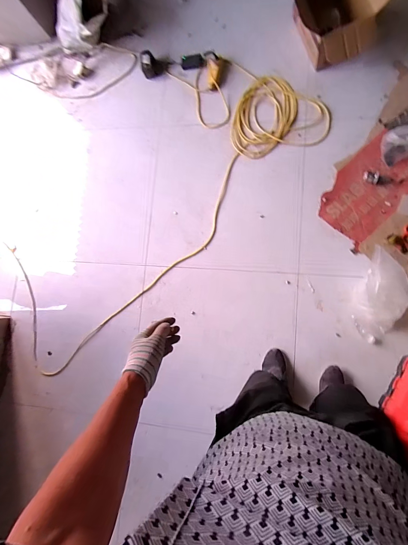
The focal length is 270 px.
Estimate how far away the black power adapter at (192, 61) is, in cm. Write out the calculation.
Endpoints: (180, 64), (205, 60)
True size ≈ 13.8 cm
Size in the image = √((205 - 180)² + (64 - 60)²) = 25 px
Depth = focal length × true size / size in the image = 270 × 13.8 / 25 = 149.0 cm
